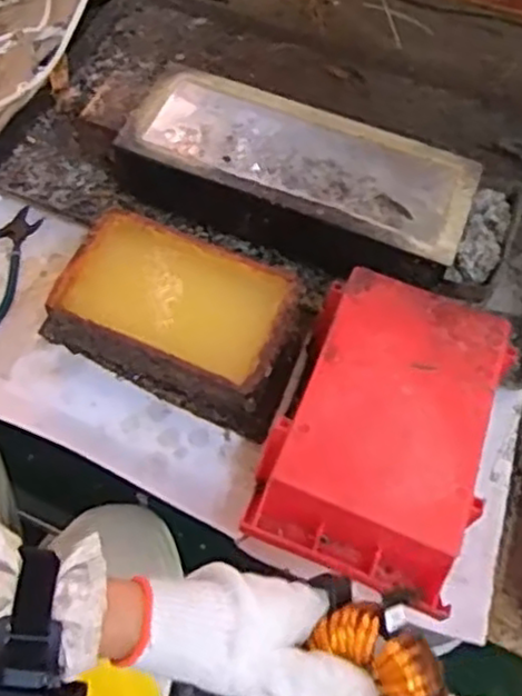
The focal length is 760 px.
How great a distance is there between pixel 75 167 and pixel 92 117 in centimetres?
7.3

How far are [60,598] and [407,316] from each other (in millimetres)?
357

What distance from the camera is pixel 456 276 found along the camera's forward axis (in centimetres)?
70.8

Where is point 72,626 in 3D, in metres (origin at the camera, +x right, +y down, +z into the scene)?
(-0.098, 0.143, 0.400)

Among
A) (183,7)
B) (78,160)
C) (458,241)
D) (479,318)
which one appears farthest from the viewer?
(183,7)

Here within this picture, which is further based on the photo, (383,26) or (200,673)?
(383,26)

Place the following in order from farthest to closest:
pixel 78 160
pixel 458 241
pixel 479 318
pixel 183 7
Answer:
pixel 183 7
pixel 78 160
pixel 458 241
pixel 479 318

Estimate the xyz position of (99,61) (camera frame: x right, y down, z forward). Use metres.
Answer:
(-0.203, -0.361, 0.920)

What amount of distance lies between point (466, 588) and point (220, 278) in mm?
327

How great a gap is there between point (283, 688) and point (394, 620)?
70mm

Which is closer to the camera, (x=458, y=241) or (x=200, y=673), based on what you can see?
(x=200, y=673)

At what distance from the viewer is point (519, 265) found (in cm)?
82.6

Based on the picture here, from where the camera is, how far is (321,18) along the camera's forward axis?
1.015 m

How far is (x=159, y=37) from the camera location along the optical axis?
0.959 meters

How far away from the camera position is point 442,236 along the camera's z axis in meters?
0.717

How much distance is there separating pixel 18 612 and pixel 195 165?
0.464 metres

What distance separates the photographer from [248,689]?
414 mm

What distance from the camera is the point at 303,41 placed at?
3.152 feet

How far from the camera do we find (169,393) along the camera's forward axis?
2.275 ft

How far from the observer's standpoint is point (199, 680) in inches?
16.19

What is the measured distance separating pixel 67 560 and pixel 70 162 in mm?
532

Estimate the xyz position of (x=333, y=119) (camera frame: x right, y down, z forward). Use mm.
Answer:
(75, -238, 787)

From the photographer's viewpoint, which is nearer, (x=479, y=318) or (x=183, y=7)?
(x=479, y=318)
